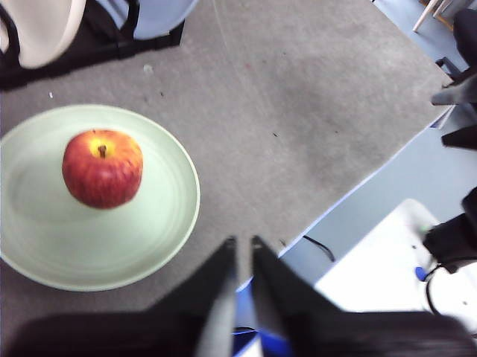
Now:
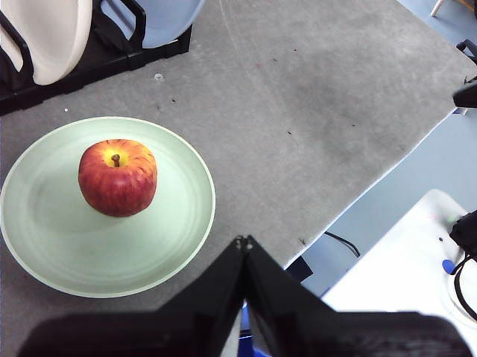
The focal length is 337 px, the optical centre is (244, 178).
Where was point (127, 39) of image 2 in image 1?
[118, 27]
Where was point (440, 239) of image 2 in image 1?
[414, 246]
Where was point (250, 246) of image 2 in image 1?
on the gripper
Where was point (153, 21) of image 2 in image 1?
[146, 12]
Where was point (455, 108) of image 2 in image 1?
[433, 121]
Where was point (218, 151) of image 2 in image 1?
[204, 148]
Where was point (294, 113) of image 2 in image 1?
[280, 116]
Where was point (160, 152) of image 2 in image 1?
[146, 146]
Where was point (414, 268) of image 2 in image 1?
[386, 273]
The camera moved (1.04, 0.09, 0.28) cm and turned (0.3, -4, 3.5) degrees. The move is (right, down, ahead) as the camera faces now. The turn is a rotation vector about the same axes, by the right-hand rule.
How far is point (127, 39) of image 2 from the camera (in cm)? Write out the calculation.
In image 1: (118, 27)
Lens distortion: small
Corrected for the turn = (118, 27) rotated by (-0.3, 4, -3.5) degrees = (136, 40)
Parallax in x = 136 - 127 = 9 px, too small to triangulate
Depth by eye ≈ 44.9 cm
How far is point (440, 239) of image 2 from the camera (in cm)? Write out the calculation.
In image 1: (414, 246)
Lens distortion: small
Corrected for the turn = (414, 246) rotated by (-0.3, 4, -3.5) degrees = (449, 239)
Parallax in x = 449 - 440 = 9 px, too small to triangulate
Depth by eye ≈ 44.4 cm
